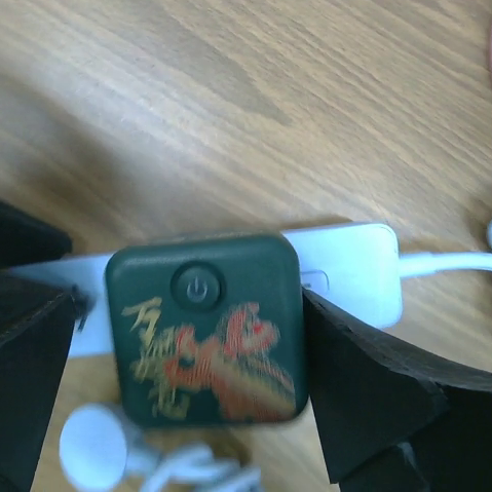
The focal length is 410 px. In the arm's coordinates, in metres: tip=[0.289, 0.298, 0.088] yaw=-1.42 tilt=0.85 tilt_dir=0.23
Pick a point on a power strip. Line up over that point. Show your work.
Power strip: pixel (349, 260)
Where the gripper would land: (182, 300)
Offset right in the image ≈ 0.068 m
Offset up in the image ≈ 0.013 m
Image right, in the arm's axes = (cos(yaw), sin(yaw)) = (cos(-1.42), sin(-1.42)) = (0.150, -0.989)
Image up, in the arm's axes = (-sin(yaw), cos(yaw)) = (0.989, 0.150)
Move = offset right × image right + offset up × image up = 0.068 × (0.150, -0.989) + 0.013 × (0.989, 0.150) = (0.023, -0.065) m
Goal = tip + move = (0.289, 0.298) + (0.023, -0.065) = (0.312, 0.233) m
Distance to move = √(0.023² + (-0.065)²) = 0.069 m
Lined up already (within 0.02 m)? 0.069 ≥ 0.02, so no
